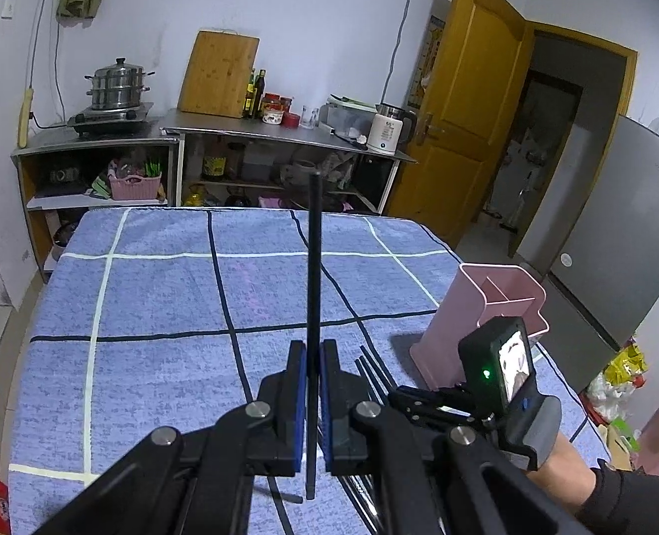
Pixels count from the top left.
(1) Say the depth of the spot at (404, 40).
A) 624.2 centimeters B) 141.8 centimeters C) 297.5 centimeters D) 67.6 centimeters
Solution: B
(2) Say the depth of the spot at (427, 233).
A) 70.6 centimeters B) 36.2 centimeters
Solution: A
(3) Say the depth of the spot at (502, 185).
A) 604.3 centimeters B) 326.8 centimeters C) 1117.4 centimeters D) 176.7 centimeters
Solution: B
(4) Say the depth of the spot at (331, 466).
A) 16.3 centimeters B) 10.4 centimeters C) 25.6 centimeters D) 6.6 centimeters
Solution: D
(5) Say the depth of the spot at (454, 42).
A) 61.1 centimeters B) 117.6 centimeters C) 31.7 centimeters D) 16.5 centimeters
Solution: B
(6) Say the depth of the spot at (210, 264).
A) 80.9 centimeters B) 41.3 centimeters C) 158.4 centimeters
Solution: B
